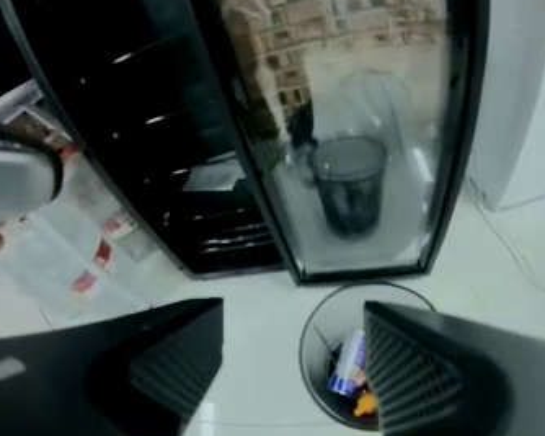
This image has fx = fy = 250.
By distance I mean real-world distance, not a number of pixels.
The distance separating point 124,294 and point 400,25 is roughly 99.6 centimetres.
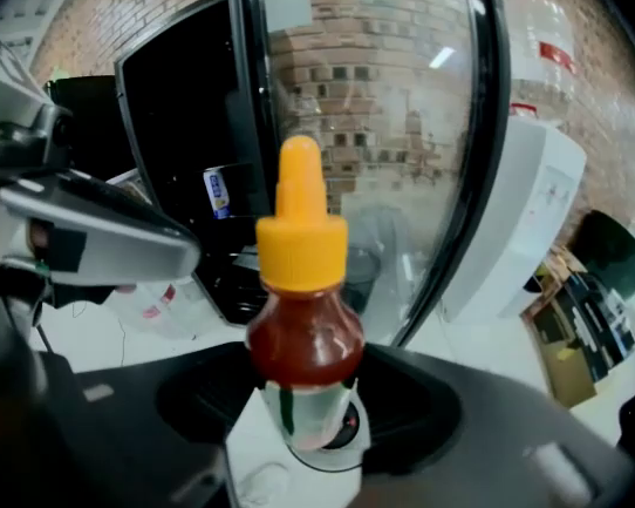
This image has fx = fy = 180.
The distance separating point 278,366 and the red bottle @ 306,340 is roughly 1.8 centimetres.
